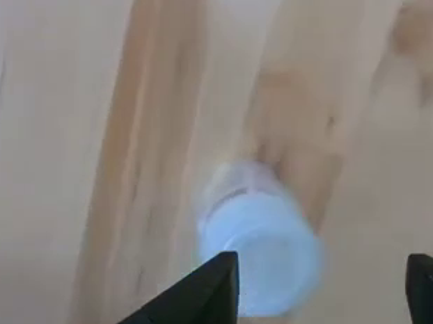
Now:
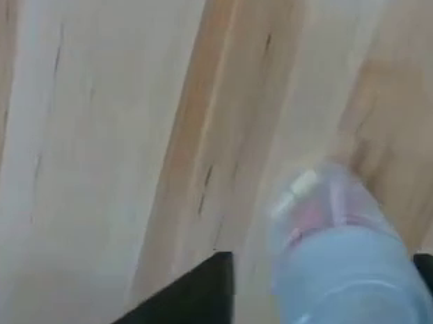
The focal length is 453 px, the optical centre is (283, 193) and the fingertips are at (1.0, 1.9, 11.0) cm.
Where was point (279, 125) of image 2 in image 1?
[195, 128]
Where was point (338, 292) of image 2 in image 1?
[245, 234]
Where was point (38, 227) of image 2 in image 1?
out of view
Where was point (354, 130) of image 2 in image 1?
[256, 129]
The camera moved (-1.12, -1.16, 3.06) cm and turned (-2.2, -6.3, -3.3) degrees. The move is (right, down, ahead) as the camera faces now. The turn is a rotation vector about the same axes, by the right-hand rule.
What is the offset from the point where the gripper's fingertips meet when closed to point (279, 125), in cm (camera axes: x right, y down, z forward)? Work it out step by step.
Match in image 1: (195, 128)
Lens distortion: small
With the camera's turn undone = (195, 128) rotated by (2.2, 6.3, 3.3) degrees = (250, 108)
Shift in x = 250 - 279 = -29 px
Pixels from centre = 250 - 283 = -33 px
Depth = (focal length * move right - pixels from centre * move ahead) / shift = (453 * (-1.12) - (-33) * 3.06) / (-29) = (-507.36 - (-100.98)) / (-29) = -406.38 / (-29) = 14.0 cm
Right of the camera = (x - centre x) * depth / focal length = (279 - 283) * 14.0 / 453 = -0.1 cm
Down from the camera = (y - centre y) * depth / focal length = (125 - 193) * 14.0 / 453 = -2.1 cm
From the fingertips = (right, down, depth) - fingertips = (-0.1, -2.1, 14.0) - (1.0, 1.9, 11.0) = (-1.1, -4.0, 3.0) cm
If I closed now, would that point be between the fingertips? no
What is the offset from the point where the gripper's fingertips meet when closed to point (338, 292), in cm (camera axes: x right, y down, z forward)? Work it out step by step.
Match in image 1: (245, 234)
Lens distortion: small
With the camera's turn undone = (245, 234) rotated by (2.2, 6.3, 3.3) degrees = (293, 216)
Shift in y = 216 - 292 = -76 px
Pixels from centre = 216 - 193 = 23 px
Depth = (focal length * move down - pixels from centre * move ahead) / shift = (453 * (-1.16) - 23 * 3.06) / (-76) = (-525.48 - 70.38) / (-76) = -595.86 / (-76) = 7.8 cm
Right of the camera = (x - centre x) * depth / focal length = (338 - 283) * 7.8 / 453 = 0.9 cm
Down from the camera = (y - centre y) * depth / focal length = (292 - 193) * 7.8 / 453 = 1.7 cm
From the fingertips = (right, down, depth) - fingertips = (0.9, 1.7, 7.8) - (1.0, 1.9, 11.0) = (-0.1, -0.2, -3.2) cm
If I closed now, would that point be between the fingertips? maybe
